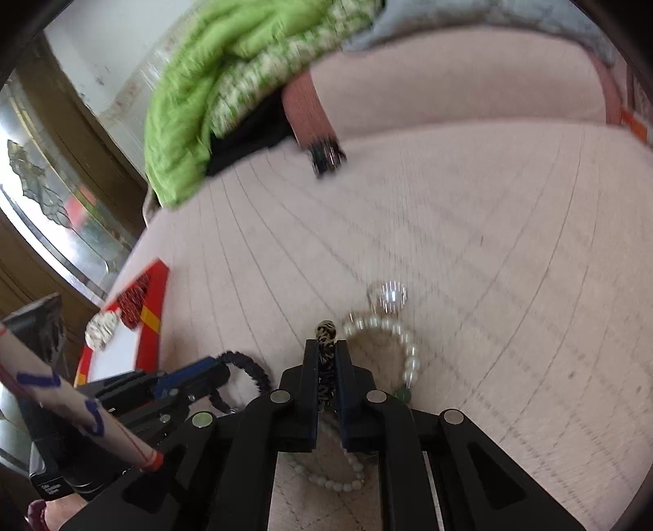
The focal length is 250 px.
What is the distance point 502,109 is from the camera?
0.28m

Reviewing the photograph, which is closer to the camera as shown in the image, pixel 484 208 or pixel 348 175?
pixel 484 208

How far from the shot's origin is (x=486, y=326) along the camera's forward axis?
0.14 metres

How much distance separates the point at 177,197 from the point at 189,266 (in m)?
0.31

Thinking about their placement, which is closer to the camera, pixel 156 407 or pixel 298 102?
pixel 156 407

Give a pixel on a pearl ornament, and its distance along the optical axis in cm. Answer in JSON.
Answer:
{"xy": [388, 294], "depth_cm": 18.0}

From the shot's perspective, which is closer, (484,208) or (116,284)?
(484,208)

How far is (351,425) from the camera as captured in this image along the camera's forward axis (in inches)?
2.73

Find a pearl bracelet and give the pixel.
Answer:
(408, 347)

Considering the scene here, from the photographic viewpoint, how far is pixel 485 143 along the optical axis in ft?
0.81

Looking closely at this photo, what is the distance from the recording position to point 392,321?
16.8cm

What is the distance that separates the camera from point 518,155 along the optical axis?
0.686 ft

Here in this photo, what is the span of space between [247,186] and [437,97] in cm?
38.9

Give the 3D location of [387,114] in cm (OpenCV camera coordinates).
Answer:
(11.7, -30.0, 36.9)

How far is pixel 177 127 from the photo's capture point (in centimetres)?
45.2

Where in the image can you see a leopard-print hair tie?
(325, 331)

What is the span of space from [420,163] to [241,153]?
0.43 meters

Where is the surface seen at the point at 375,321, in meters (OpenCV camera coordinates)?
(0.037, 0.027, 0.172)

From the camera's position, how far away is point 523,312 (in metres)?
0.13

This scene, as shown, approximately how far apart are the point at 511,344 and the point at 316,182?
30.8 centimetres
